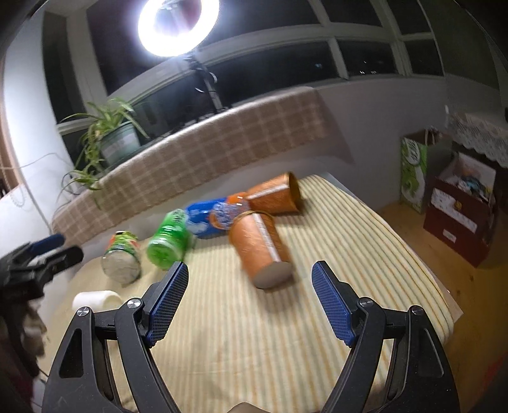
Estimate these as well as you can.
Prompt: If the wrist camera rolled 180 degrees about its lens axis, on which side of the orange paper cup at [254, 238] would the green bottle at [166, 248] appear, left or right?
Response: Right

Prompt: Which statement about distance from the camera is false: the orange paper cup at [254, 238] is nearer or the plant at [117, 112] is nearer?
Response: The plant is nearer

Prompt: In image terms, which way, left or right, should the gripper shift to go from the green bottle at [166, 248] over to the orange paper cup at [254, 238]?
Response: Right

